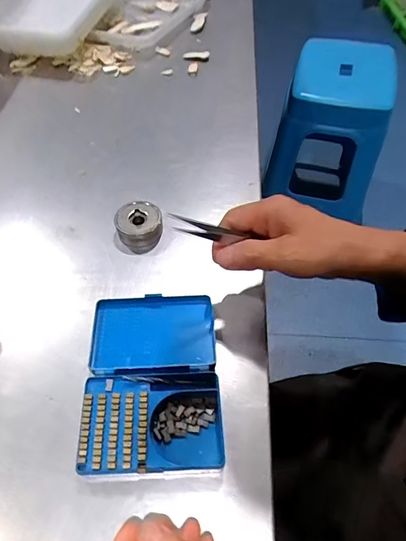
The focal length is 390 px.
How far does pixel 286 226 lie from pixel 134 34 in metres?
0.53

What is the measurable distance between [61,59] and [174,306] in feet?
1.61

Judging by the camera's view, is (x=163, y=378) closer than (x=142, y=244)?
Yes

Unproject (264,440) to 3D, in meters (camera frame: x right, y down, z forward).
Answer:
(0.047, 0.131, 0.298)

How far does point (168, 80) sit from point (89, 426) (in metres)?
0.50

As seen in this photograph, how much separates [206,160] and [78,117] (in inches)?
7.69

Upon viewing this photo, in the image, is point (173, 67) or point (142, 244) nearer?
point (142, 244)

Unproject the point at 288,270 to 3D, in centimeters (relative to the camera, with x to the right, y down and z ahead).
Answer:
(6.6, 0.1, 30.1)

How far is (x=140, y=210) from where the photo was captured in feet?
1.35

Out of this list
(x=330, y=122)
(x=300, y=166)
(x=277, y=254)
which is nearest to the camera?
(x=277, y=254)

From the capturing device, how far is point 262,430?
301 millimetres

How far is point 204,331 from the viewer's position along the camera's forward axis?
343 mm

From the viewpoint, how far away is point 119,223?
0.40 metres

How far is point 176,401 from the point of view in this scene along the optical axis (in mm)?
303

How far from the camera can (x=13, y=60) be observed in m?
0.61

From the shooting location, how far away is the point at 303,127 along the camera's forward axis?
3.581ft

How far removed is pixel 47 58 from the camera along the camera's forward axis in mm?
612

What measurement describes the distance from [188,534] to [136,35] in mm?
698

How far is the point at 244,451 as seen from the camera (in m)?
0.29

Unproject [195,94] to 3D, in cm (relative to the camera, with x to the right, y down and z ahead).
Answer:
(-1.1, -26.2, 58.2)

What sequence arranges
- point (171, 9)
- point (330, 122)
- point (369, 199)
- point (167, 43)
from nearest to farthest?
point (167, 43), point (171, 9), point (330, 122), point (369, 199)

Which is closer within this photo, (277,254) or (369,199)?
(277,254)

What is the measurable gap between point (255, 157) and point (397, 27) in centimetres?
240.0
